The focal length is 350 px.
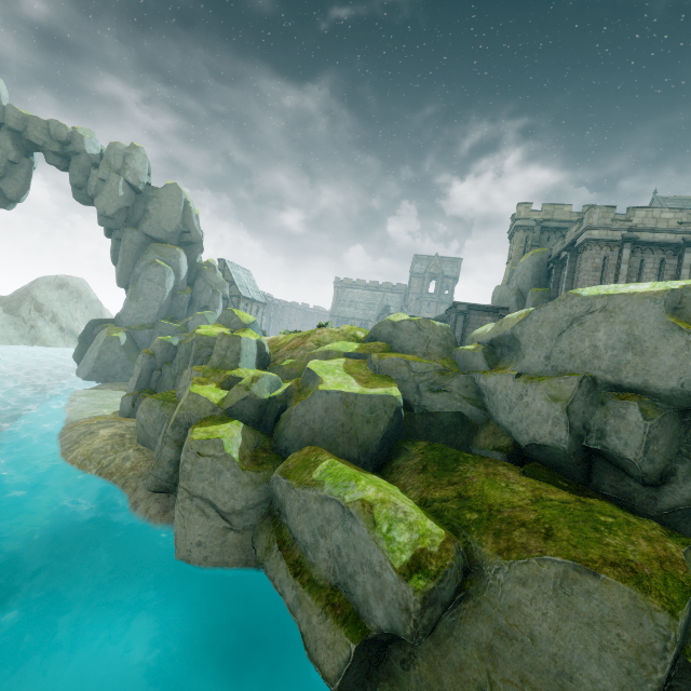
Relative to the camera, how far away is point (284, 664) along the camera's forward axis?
976 cm

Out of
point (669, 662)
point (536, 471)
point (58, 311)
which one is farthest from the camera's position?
point (58, 311)

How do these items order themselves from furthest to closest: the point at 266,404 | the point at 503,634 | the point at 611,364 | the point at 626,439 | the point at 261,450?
the point at 266,404, the point at 261,450, the point at 611,364, the point at 626,439, the point at 503,634

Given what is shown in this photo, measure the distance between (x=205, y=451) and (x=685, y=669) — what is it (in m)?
12.2

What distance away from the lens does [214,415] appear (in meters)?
13.8

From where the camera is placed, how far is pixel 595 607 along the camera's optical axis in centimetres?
627

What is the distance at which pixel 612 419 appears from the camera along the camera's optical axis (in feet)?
31.2

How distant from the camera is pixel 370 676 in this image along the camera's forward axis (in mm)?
7531

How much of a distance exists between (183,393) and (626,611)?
1747cm

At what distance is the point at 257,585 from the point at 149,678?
353 centimetres

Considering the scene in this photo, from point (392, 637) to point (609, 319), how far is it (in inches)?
401

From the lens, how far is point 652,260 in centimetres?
2036

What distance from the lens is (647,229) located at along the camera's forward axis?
20.2m

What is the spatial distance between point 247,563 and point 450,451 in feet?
25.5

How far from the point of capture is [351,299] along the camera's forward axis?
7512 centimetres

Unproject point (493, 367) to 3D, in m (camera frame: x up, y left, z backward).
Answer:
(-0.90, -6.02, -14.00)

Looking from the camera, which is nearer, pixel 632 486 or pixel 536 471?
pixel 632 486

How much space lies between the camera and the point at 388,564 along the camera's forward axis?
7160 millimetres

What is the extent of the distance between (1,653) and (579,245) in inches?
1250

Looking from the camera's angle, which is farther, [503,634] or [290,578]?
[290,578]

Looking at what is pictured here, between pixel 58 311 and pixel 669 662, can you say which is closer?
pixel 669 662

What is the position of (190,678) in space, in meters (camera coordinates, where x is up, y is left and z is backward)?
(-8.44, 3.92, -8.75)

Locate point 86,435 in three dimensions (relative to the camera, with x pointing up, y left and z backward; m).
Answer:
(-4.97, 14.27, -19.06)
